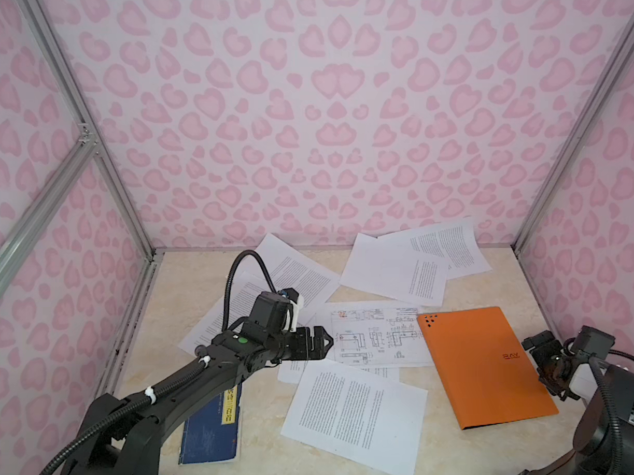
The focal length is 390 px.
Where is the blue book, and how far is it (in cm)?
(211, 436), 85.4 cm
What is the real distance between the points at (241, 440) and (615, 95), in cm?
113.2
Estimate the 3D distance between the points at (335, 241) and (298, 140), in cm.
36.5
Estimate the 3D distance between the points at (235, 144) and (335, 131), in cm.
25.9
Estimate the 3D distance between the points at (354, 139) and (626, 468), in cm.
83.8
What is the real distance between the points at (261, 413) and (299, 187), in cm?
61.3
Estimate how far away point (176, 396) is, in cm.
49.5
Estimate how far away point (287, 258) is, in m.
1.209
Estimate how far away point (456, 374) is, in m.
0.957
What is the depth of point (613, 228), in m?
0.900
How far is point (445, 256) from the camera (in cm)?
121.5
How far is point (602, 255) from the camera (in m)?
0.924
